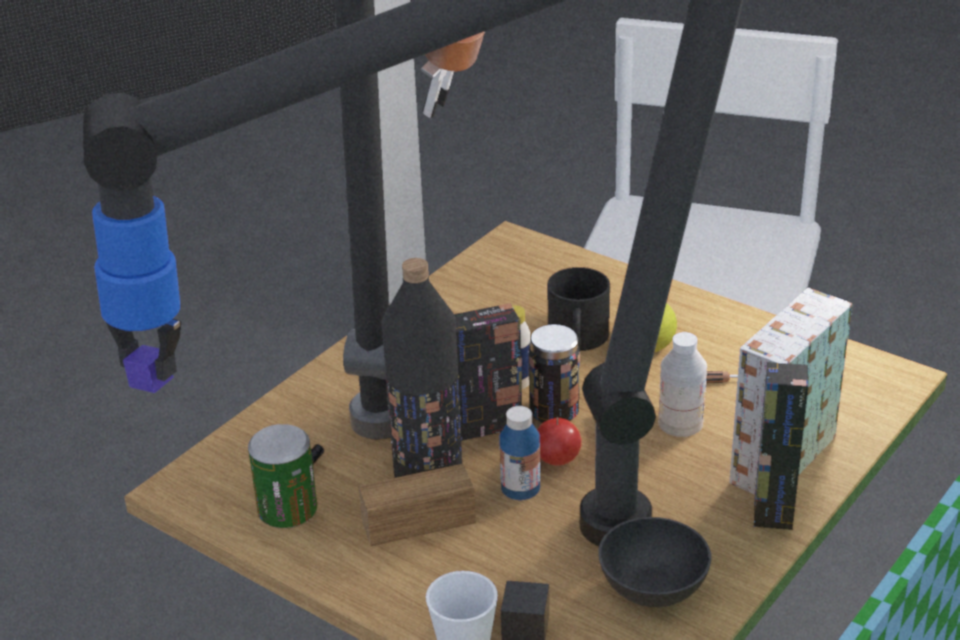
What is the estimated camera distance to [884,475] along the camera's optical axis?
3.12 m

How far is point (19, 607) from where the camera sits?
9.442 feet

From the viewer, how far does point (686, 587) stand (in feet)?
5.53

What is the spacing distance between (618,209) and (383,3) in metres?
0.65

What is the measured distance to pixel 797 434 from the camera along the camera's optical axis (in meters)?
1.75

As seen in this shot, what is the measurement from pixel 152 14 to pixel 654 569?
3.27 meters

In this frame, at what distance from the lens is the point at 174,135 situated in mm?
1411

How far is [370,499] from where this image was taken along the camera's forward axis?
1.81 meters

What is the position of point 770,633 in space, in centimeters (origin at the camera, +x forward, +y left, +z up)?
(276.3, -52.6, -56.8)

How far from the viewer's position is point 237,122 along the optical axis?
1.42 meters

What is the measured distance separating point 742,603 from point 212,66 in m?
3.42

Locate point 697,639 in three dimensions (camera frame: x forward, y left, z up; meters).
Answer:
(1.689, -0.241, -0.354)

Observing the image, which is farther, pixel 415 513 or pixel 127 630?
pixel 127 630

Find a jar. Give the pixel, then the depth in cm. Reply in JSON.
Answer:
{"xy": [553, 373], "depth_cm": 196.0}

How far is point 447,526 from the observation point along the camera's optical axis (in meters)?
1.85

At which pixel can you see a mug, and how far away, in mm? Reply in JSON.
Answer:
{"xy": [580, 304], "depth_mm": 2108}

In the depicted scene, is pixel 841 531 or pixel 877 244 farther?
pixel 877 244

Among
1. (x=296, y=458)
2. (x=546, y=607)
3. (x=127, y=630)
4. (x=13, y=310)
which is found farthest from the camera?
(x=13, y=310)

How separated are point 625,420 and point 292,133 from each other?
2931 mm
